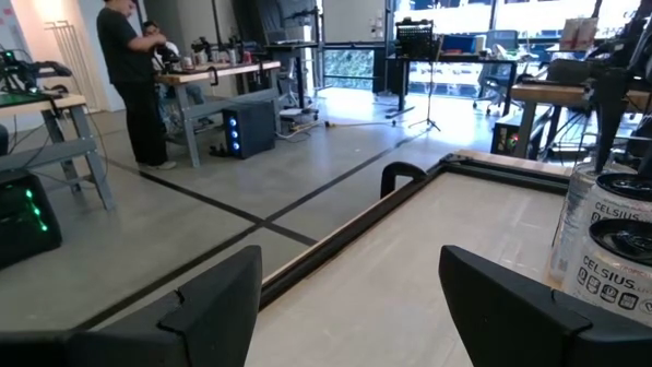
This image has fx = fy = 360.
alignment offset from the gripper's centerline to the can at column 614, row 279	Right by 6.4 in; down by 2.3 in.
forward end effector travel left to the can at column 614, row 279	3.2 in.
